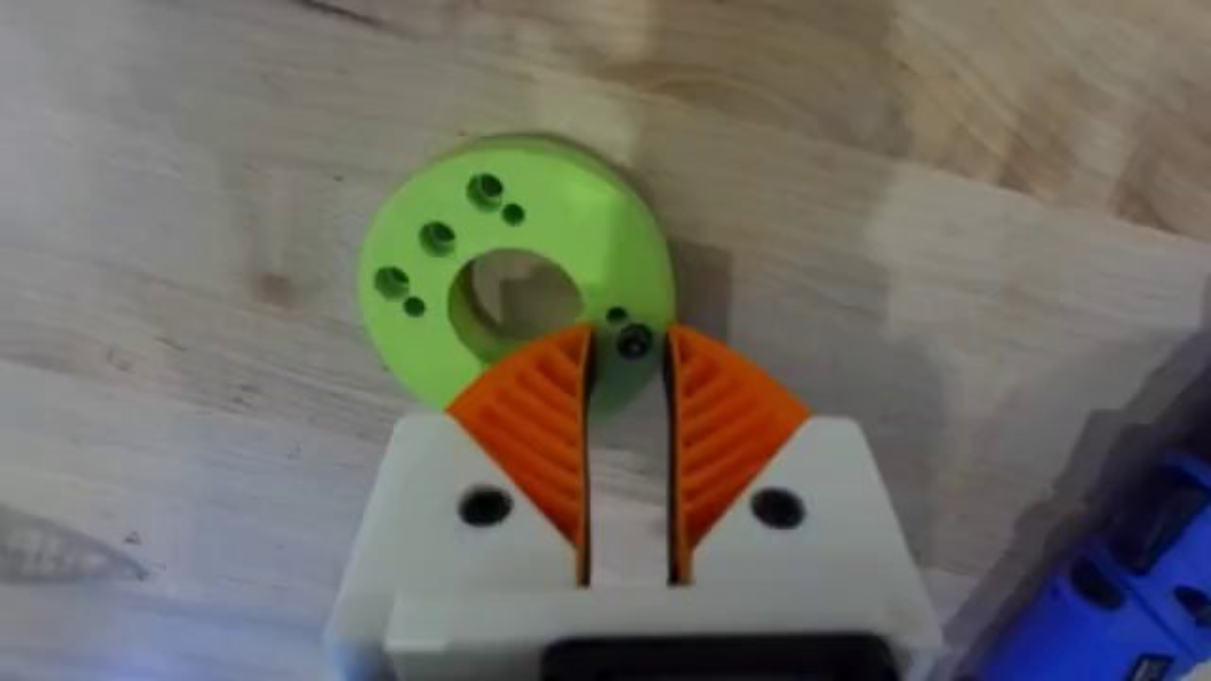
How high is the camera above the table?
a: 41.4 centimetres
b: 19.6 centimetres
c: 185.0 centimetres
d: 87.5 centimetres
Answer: b
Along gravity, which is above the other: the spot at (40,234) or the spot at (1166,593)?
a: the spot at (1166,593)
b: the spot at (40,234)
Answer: a
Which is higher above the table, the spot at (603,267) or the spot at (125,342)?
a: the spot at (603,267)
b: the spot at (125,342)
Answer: a
